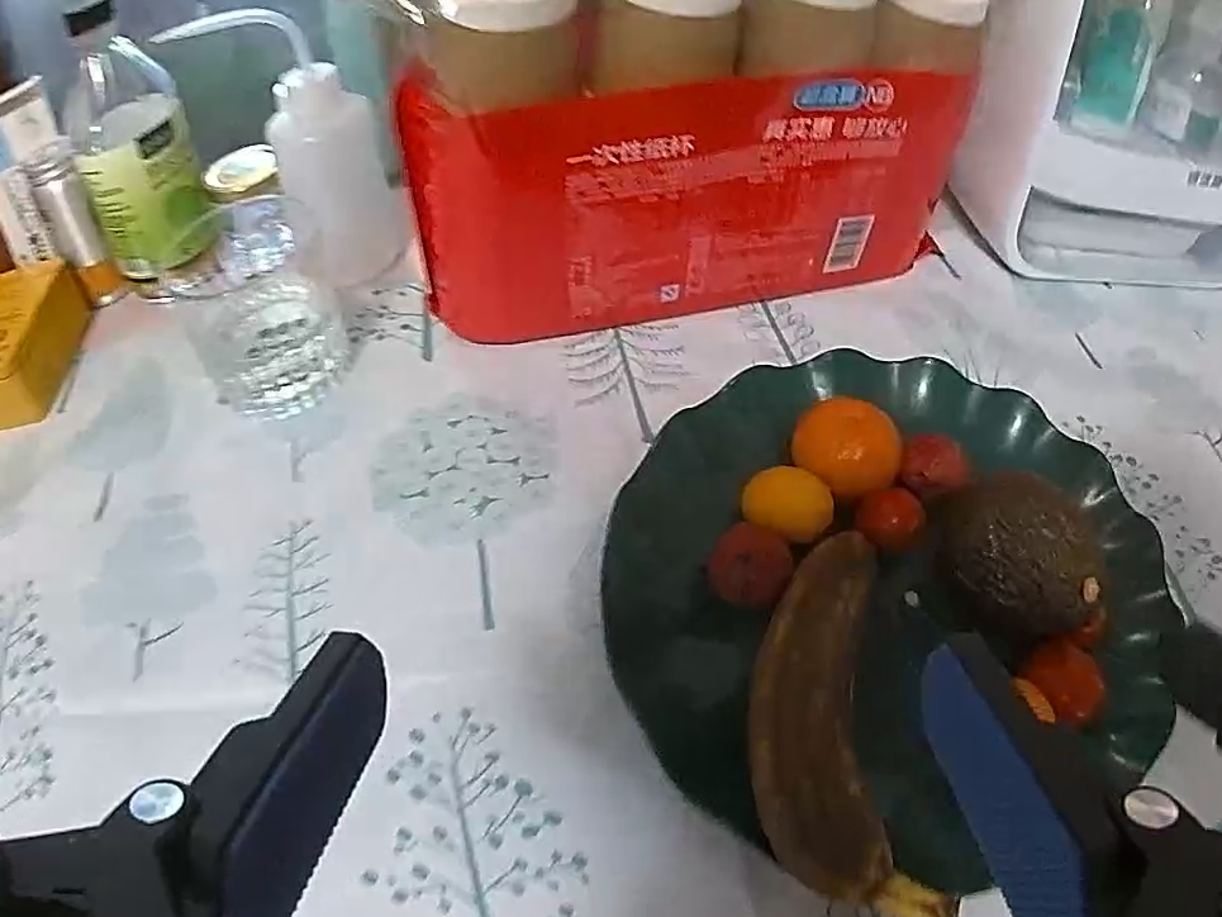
(1) To blur out the bottle @ (125,119) for privacy, which half of the image can stay sharp, right or left?
Solution: right
(2) Would a line sliding down from the top of the photo reach the bottle @ (125,119) before the orange @ (850,445)?
Solution: yes
(3) Which side edge of the image, right or left, would the orange @ (850,445) reach first if pushed sideways along the shortest route out?
Solution: right
(4) Which should a helper touch first if told to work through the objects from left to right in this photo, the bottle @ (125,119) or the orange @ (850,445)?
Solution: the bottle
